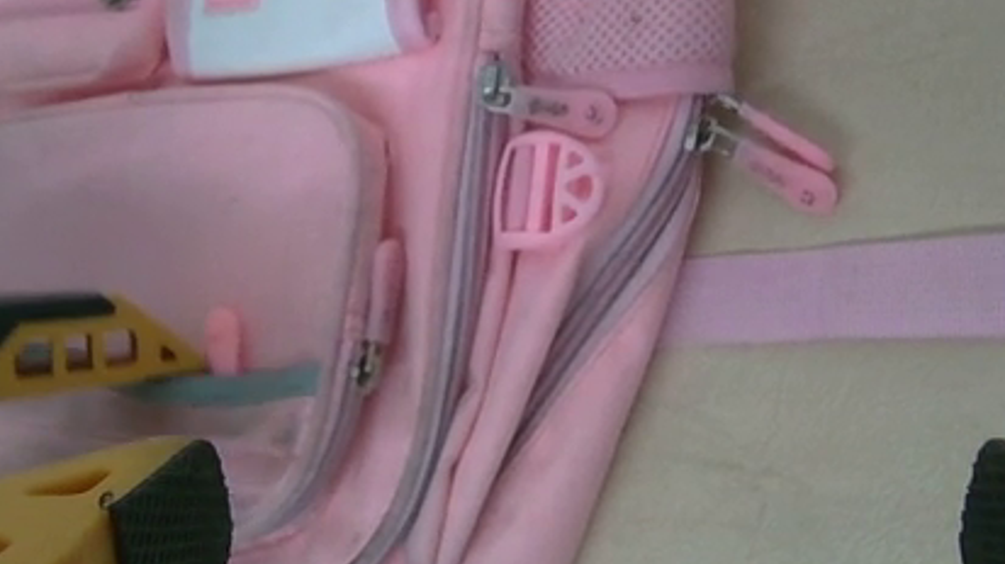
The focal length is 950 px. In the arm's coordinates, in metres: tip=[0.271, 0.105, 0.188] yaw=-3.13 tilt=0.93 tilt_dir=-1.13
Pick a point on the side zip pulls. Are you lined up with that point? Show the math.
Side zip pulls: pixel (765, 149)
Going straight down, the gripper lands at: (952, 497)
Gap right in the image ≈ -0.036 m
Gap up in the image ≈ 0.093 m
Image right, in the arm's axes = (cos(yaw), sin(yaw)) = (cos(-3.13), sin(-3.13)) = (-1.000, -0.012)
Image up, in the arm's axes = (-sin(yaw), cos(yaw)) = (0.012, -1.000)
Move = gap right × image right + gap up × image up = -0.036 × (-1.000, -0.012) + 0.093 × (0.012, -1.000) = (0.037, -0.093) m
Target = tip + move = (0.271, 0.105) + (0.037, -0.093) = (0.308, 0.012) m
Length of the move = √(0.037² + (-0.093)²) = 0.100 m
Lined up (within 0.02 m)? 0.100 ≥ 0.02, so no
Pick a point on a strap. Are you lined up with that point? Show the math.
Strap: pixel (899, 285)
Going straight down, the gripper lands at: (952, 497)
Gap right in the image ≈ -0.007 m
Gap up in the image ≈ 0.054 m
Image right, in the arm's axes = (cos(yaw), sin(yaw)) = (cos(-3.13), sin(-3.13)) = (-1.000, -0.012)
Image up, in the arm's axes = (-sin(yaw), cos(yaw)) = (0.012, -1.000)
Move = gap right × image right + gap up × image up = -0.007 × (-1.000, -0.012) + 0.054 × (0.012, -1.000) = (0.008, -0.054) m
Target = tip + move = (0.271, 0.105) + (0.008, -0.054) = (0.279, 0.051) m
Length of the move = √(0.008² + (-0.054)²) = 0.055 m
Lined up (within 0.02 m)? 0.055 ≥ 0.02, so no
